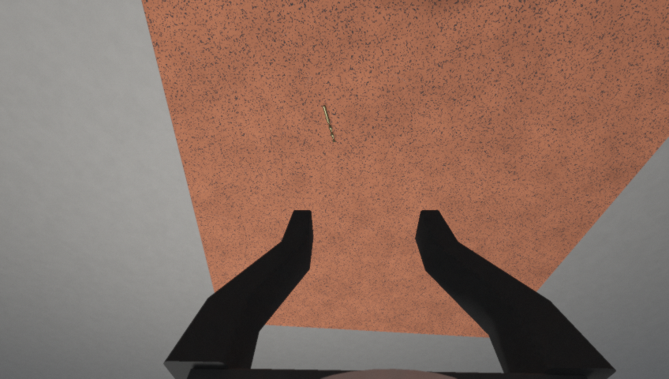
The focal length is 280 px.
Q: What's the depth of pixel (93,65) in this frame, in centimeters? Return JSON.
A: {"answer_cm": 112.3}
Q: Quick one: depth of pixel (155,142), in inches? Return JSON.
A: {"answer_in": 51.8}
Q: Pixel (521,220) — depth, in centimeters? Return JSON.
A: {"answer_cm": 51.6}
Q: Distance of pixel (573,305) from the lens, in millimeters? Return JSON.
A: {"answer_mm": 2065}
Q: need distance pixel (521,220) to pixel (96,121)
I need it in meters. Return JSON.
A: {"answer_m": 1.660}
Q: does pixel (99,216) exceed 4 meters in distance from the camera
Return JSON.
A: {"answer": false}
